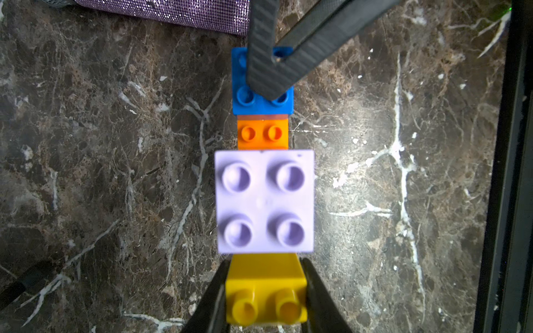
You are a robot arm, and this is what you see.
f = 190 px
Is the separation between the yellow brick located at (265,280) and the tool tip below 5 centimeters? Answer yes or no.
Yes
